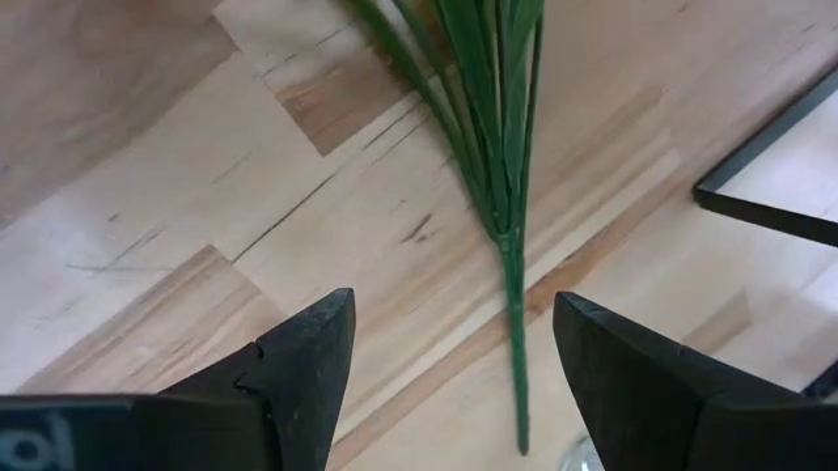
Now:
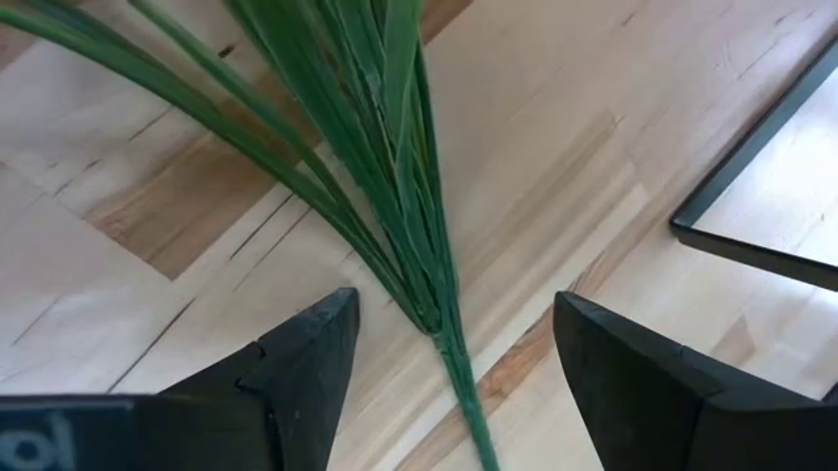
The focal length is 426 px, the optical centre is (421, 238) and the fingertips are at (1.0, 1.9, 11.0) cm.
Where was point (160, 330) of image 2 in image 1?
[307, 194]
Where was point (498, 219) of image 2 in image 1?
[560, 156]
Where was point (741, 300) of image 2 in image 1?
[746, 272]
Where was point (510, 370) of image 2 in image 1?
[548, 289]
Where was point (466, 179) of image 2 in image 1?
[546, 115]
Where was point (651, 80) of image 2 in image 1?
[694, 63]
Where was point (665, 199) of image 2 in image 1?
[693, 166]
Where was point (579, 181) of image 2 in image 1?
[627, 136]
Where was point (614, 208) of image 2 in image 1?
[651, 165]
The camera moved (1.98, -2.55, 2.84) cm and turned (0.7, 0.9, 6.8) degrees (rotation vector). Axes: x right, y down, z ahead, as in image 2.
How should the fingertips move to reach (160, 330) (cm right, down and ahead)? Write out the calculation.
In image 1: (307, 194)
Lens distortion: small
With the camera's turn undone = (307, 194) rotated by (-0.7, -0.9, -6.8) degrees = (296, 213)
Shift in x = 296 - 160 = 136 px
Pixels from centre = 296 - 421 = -125 px
Depth = (focal length * move right - pixels from centre * move ahead) / shift = (426 * 1.98 - (-125) * 2.84) / 136 = (843.48 - (-355)) / 136 = 1198.48 / 136 = 8.8 cm
Right of the camera = (x - centre x) * depth / focal length = (160 - 421) * 8.8 / 426 = -5.4 cm
Down from the camera = (y - centre y) * depth / focal length = (330 - 238) * 8.8 / 426 = 1.9 cm
Offset = (right, down, depth) - fingertips = (-5.4, 1.9, 8.8) - (1.0, 1.9, 11.0) = (-6.4, 0.0, -2.2) cm
Would closing now pinch that exact spot? no
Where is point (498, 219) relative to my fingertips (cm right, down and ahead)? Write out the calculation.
In image 1: (560, 156)
Lens distortion: small
With the camera's turn undone = (560, 156) rotated by (-0.7, -0.9, -6.8) degrees = (542, 146)
Shift in y = 146 - 219 = -73 px
Pixels from centre = 146 - 238 = -92 px
Depth = (focal length * move down - pixels from centre * move ahead) / shift = (426 * (-2.55) - (-92) * 2.84) / (-73) = (-1086.3 - (-261.28)) / (-73) = -825.02 / (-73) = 11.3 cm
Right of the camera = (x - centre x) * depth / focal length = (498 - 421) * 11.3 / 426 = 2.0 cm
Down from the camera = (y - centre y) * depth / focal length = (219 - 238) * 11.3 / 426 = -0.5 cm
Offset = (right, down, depth) - fingertips = (2.0, -0.5, 11.3) - (1.0, 1.9, 11.0) = (1.0, -2.4, 0.3) cm
Would closing now pinch that exact spot? no
